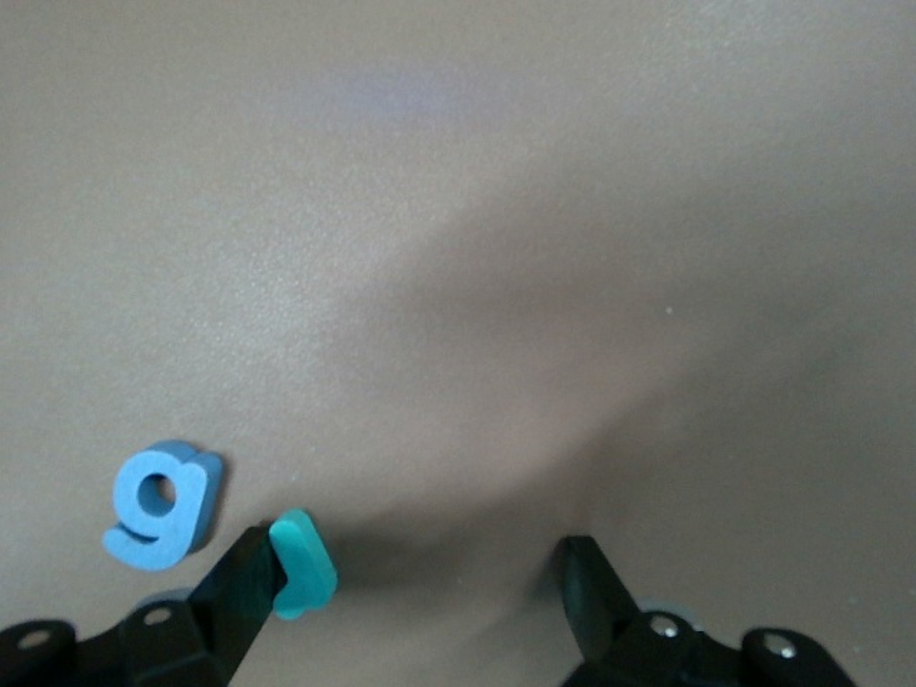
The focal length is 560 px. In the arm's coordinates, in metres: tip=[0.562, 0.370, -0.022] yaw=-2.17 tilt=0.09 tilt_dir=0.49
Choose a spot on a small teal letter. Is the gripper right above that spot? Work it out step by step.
Small teal letter: pixel (304, 563)
Going straight down, the gripper lands at: (425, 547)
Error right in the picture ≈ -0.028 m
Error up in the picture ≈ 0.005 m (measured parallel to the ground, though from here the point appears below the landing spot)
Picture right, in the arm's axes = (cos(yaw), sin(yaw)) = (cos(-2.17), sin(-2.17)) = (-0.564, -0.826)
Picture up, in the arm's axes = (-sin(yaw), cos(yaw)) = (0.826, -0.564)
Move = error right × picture right + error up × picture up = -0.028 × (-0.564, -0.826) + 0.005 × (0.826, -0.564) = (0.020, 0.020) m
New position = tip + move = (0.562, 0.370) + (0.020, 0.020) = (0.582, 0.390) m
Length of the move = √(0.020² + 0.020²) = 0.028 m
Lined up (within 0.02 m)? 0.028 ≥ 0.02, so no
